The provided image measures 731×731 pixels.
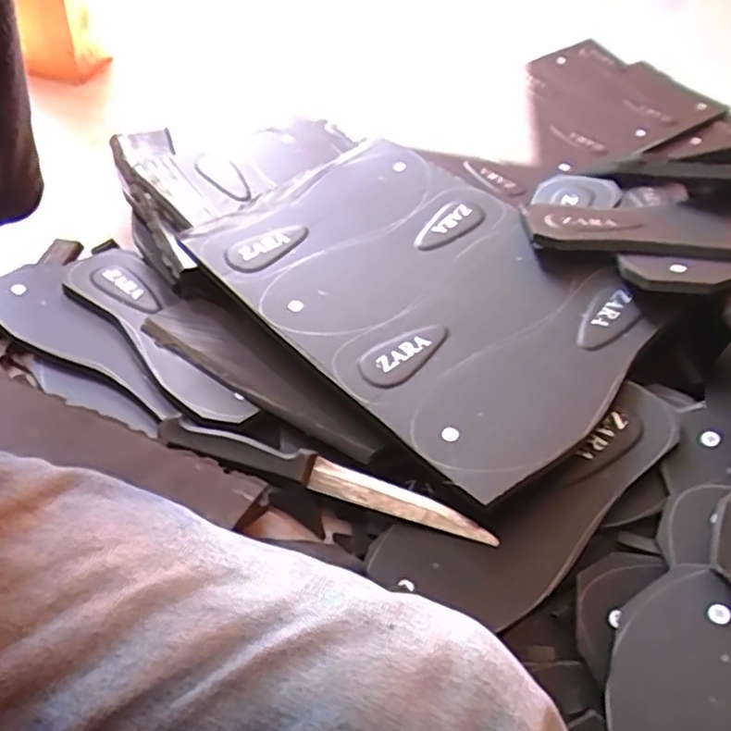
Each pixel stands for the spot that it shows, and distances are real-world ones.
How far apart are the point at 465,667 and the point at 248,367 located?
0.339 m

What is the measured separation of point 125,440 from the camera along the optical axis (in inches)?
19.21

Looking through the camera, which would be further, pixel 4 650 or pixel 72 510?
pixel 72 510

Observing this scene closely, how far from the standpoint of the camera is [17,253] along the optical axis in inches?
36.89

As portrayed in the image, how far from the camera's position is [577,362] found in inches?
18.84

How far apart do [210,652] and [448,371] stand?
0.280 m

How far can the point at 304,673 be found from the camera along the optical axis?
9.52 inches

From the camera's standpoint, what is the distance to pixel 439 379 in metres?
0.474

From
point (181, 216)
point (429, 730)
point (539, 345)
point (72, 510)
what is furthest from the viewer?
point (181, 216)

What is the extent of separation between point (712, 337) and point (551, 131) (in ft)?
1.432

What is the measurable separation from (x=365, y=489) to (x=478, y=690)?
0.750ft

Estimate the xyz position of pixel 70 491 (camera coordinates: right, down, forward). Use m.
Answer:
(-0.145, 0.062, 0.322)

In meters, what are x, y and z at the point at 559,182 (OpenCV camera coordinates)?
(0.186, -0.175, 0.625)

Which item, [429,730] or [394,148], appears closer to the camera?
[429,730]

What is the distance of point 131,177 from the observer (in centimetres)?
65.4

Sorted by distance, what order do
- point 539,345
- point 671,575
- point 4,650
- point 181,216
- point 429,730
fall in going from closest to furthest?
point 429,730 → point 4,650 → point 671,575 → point 539,345 → point 181,216

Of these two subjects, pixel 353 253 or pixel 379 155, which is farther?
pixel 379 155

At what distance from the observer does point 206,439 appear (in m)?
0.485

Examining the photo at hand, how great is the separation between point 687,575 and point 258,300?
35.5 cm

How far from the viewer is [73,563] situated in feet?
0.931

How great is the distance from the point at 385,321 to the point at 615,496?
21.0cm

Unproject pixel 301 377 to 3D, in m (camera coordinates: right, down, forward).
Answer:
(-0.052, 0.010, 0.525)

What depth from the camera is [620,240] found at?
525mm
